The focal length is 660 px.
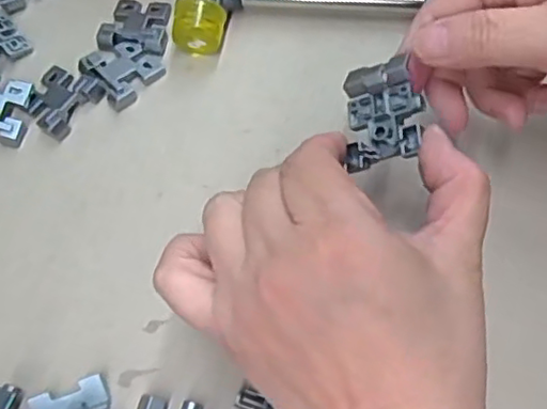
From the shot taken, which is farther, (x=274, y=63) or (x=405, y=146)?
(x=274, y=63)

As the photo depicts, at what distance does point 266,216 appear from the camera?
21.2cm

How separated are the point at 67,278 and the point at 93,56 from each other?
107 millimetres

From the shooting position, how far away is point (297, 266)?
0.19 m

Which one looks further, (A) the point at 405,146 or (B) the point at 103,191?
(B) the point at 103,191

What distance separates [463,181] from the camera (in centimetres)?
21.5

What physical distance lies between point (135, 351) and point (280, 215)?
0.10 m

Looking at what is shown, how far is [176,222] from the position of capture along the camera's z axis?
29.1cm

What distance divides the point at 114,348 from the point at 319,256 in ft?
0.40

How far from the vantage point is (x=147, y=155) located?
0.30 metres

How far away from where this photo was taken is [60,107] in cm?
31.3

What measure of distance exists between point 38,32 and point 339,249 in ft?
0.74

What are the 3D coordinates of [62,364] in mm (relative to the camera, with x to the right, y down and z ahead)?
(-81, 61, 271)

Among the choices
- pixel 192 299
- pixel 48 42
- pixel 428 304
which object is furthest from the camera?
pixel 48 42

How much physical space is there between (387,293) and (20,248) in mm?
176

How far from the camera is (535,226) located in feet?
0.89

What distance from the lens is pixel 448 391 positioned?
7.44 inches

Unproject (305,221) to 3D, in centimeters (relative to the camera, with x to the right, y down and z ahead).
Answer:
(1.0, 0.5, 19.8)

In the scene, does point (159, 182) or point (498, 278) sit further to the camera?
point (159, 182)

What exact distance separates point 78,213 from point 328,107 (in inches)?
4.73

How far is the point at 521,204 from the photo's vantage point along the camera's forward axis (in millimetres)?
274

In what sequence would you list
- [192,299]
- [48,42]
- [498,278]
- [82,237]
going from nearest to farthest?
[192,299]
[498,278]
[82,237]
[48,42]

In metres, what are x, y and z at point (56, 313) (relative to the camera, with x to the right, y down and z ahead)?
(-0.087, 0.043, 0.282)
